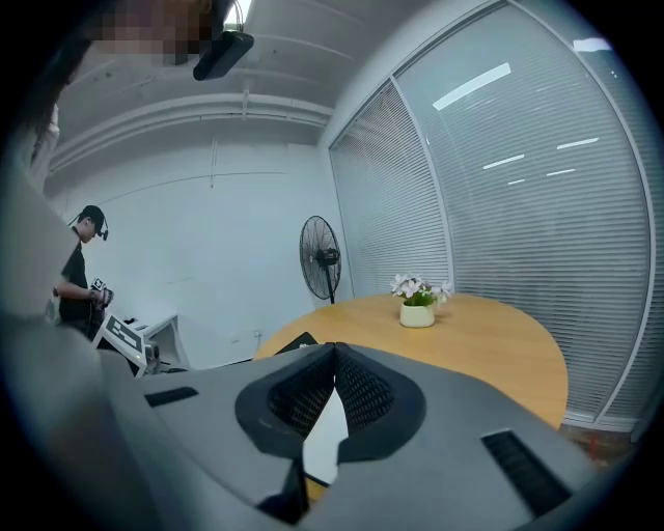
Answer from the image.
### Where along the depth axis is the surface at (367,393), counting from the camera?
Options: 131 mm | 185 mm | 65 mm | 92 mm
65 mm

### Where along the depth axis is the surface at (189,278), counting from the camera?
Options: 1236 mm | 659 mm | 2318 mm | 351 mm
1236 mm

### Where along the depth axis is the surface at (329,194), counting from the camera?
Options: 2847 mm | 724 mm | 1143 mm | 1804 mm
1804 mm

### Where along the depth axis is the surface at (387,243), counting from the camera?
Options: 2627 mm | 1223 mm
1223 mm

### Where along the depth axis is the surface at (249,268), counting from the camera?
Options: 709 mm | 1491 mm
1491 mm

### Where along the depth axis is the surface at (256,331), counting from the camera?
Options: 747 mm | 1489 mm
1489 mm

